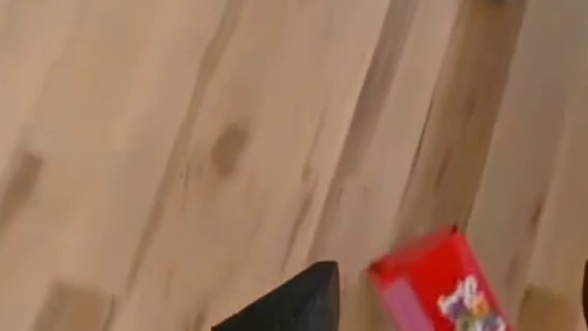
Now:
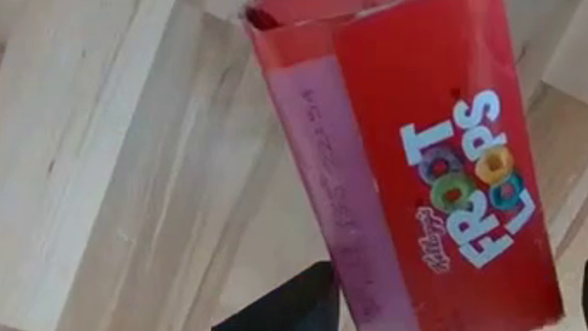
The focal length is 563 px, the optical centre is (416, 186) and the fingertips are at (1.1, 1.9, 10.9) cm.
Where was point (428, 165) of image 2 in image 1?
[451, 314]
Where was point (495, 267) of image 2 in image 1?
out of view
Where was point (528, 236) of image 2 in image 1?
out of view
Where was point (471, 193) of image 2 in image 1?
[473, 322]
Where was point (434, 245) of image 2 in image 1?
out of view
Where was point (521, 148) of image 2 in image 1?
[492, 300]
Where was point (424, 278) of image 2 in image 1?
out of view
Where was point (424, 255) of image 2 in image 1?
out of view
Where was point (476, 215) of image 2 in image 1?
out of view
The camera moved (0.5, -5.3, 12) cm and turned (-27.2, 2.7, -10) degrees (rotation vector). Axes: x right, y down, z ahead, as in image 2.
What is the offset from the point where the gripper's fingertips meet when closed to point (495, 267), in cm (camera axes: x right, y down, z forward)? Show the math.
Same point in image 1: out of view, so can't triangulate
Estimated depth ~ 10.0 cm
Right of the camera = (x - centre x) * depth / focal length = (495 - 416) * 10.0 / 563 = 1.4 cm
Down from the camera = (y - centre y) * depth / focal length = (267 - 186) * 10.0 / 563 = 1.4 cm
Offset = (right, down, depth) - fingertips = (1.4, 1.4, 10.0) - (1.1, 1.9, 10.9) = (0.3, -0.5, -0.9) cm
Would closing now pinch that exact spot? yes
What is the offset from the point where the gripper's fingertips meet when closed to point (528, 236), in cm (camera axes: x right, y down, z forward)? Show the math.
Same point in image 1: out of view, so can't triangulate
Estimated depth ~ 10.0 cm
Right of the camera = (x - centre x) * depth / focal length = (528 - 416) * 10.0 / 563 = 2.0 cm
Down from the camera = (y - centre y) * depth / focal length = (236 - 186) * 10.0 / 563 = 0.9 cm
Offset = (right, down, depth) - fingertips = (2.0, 0.9, 10.0) - (1.1, 1.9, 10.9) = (0.9, -1.0, -0.9) cm
Would closing now pinch that exact spot? maybe
